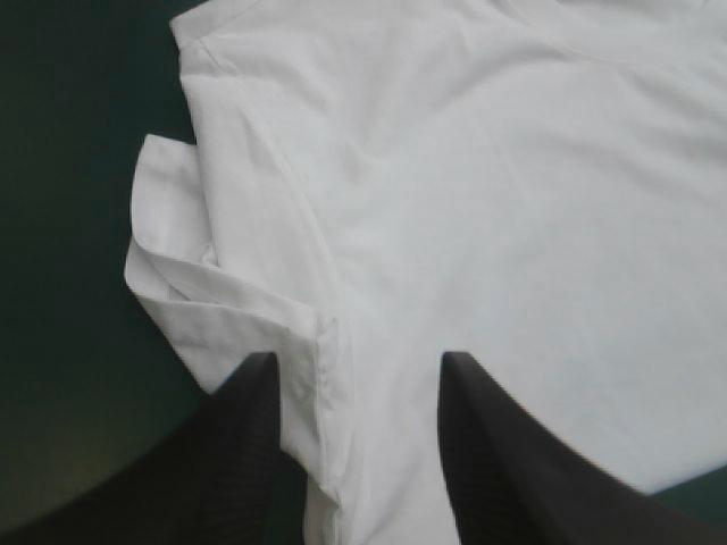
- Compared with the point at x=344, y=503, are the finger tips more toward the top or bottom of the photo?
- The finger tips are closer to the top edge than the point at x=344, y=503.
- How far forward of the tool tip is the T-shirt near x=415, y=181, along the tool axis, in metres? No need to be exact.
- About 0.19 metres.
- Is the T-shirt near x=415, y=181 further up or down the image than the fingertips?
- In the image, the T-shirt near x=415, y=181 appears further up.
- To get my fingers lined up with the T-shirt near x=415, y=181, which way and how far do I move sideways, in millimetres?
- About 30 millimetres to the right.
